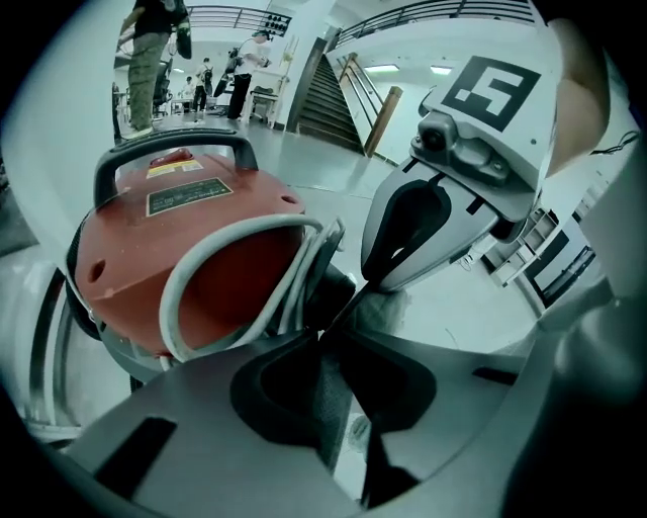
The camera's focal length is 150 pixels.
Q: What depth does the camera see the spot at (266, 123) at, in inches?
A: 64.0 in
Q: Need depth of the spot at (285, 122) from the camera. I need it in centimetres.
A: 138.7 cm
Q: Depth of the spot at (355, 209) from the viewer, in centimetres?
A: 50.8 cm
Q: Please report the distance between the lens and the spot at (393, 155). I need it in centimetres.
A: 260.7 cm
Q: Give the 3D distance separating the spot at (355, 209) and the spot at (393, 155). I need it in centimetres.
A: 314.4 cm
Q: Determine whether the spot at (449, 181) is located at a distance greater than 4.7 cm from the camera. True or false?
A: true
